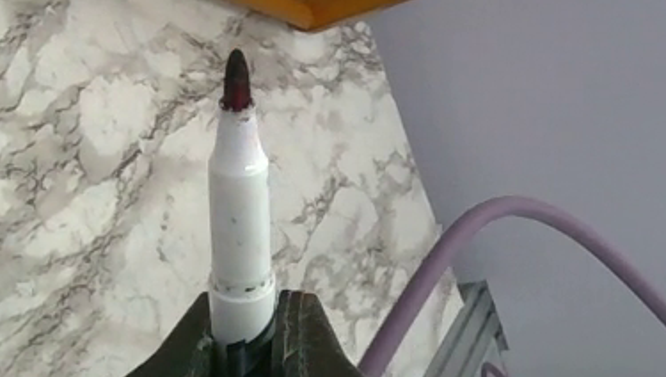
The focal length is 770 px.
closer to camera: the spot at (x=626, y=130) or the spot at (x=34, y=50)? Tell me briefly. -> The spot at (x=34, y=50) is nearer.
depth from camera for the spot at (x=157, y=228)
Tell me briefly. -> The spot at (x=157, y=228) sits about 0.45 m away.
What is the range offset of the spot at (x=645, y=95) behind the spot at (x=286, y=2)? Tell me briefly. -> The spot at (x=645, y=95) is 0.15 m farther back.
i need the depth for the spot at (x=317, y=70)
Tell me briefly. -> Looks like 0.66 m.
